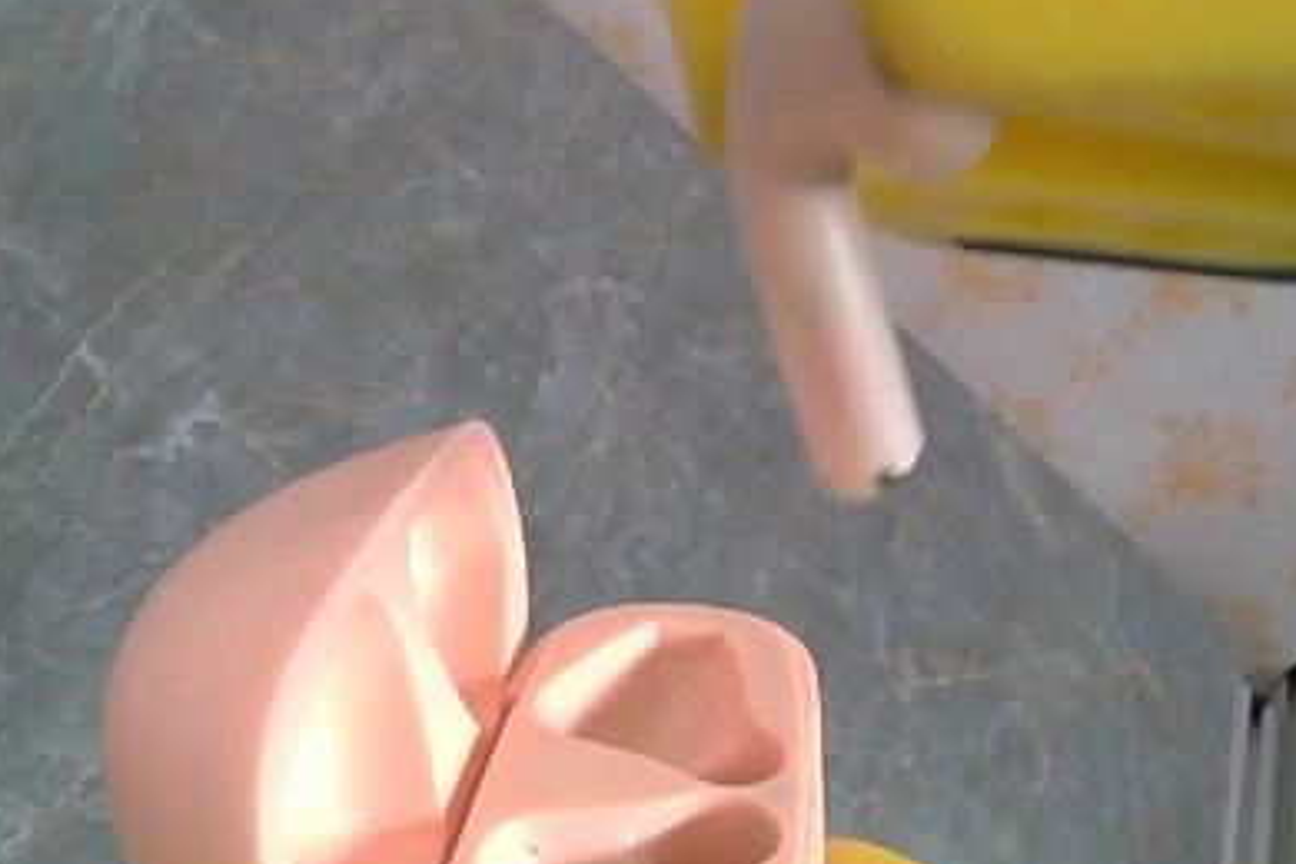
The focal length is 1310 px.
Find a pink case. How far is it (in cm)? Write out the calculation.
Pixel: (569, 842)
Edges: (117, 829), (822, 829)
Span in the image = 822 - 117 = 705 px
True span ≈ 3.9 cm
Distance = focal length * true span / span in the image = 1310 * 3.9 / 705 = 7.2 cm
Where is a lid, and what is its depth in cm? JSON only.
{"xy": [310, 669], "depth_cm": 6.3}
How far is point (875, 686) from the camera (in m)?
0.419
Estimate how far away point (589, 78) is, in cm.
59.7
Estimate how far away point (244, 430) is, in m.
0.339
